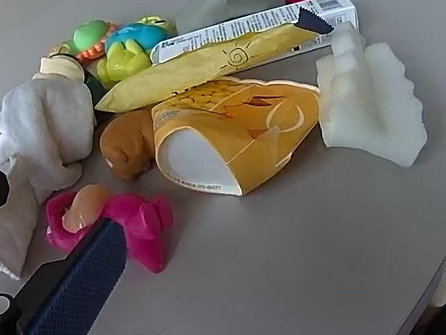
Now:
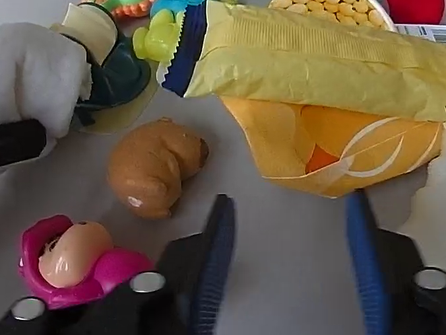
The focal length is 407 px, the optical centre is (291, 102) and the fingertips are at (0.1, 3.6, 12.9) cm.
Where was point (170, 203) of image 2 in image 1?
[131, 168]
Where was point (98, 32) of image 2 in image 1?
[73, 72]
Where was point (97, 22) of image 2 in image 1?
[69, 66]
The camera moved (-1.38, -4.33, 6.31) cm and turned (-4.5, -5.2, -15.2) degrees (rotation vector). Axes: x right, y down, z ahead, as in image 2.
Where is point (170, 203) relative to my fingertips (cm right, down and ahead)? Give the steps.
In image 1: (131, 168)
Lens distortion: large, but it mostly cancels out here
Corrected for the turn = (131, 168) rotated by (4.5, 5.2, 15.2) degrees = (166, 97)
Parallax in y = 97 - 203 = -106 px
Pixels from centre = 97 - 102 = -5 px
Depth = (focal length * move down - pixels from centre * move ahead) / parallax = (407 * (-4.33) - (-5) * 6.31) / (-106) = (-1762.31 - (-31.55)) / (-106) = -1730.76 / (-106) = 16.3 cm
Right of the camera ≈ -5.1 cm
Down from the camera ≈ 4.3 cm
Offset = (right, down, depth) - fingertips = (-5.1, 4.3, 16.3) - (0.1, 3.6, 12.9) = (-5.2, 0.7, 3.4) cm
Between the fingers? no
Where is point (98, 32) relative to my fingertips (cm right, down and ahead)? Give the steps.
In image 1: (73, 72)
Lens distortion: too large to triangulate
Depth by eye ≈ 20.7 cm
Right of the camera ≈ -10.8 cm
Down from the camera ≈ -4.0 cm
Offset = (right, down, depth) - fingertips = (-10.8, -4.0, 20.7) - (0.1, 3.6, 12.9) = (-10.9, -7.6, 7.8) cm
Between the fingers? no
